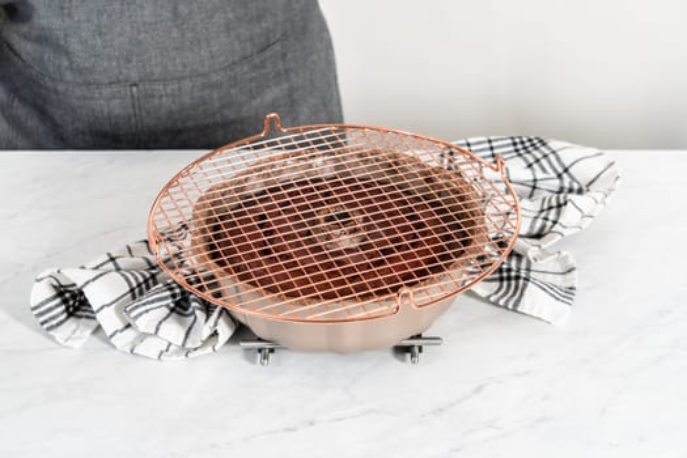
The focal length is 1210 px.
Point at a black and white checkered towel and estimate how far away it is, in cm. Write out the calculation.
Location: (210, 326)
Opposite edges: (42, 326), (613, 190)
Apparent span = sqrt((613 - 42)**2 + (326 - 190)**2) = 587 px
Real span ~ 49.0 cm
Depth = focal length * real span / apparent span = 1210 * 49.0 / 587 = 101.0 cm
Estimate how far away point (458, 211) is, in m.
0.965
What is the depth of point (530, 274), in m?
1.037
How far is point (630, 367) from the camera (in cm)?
96.0
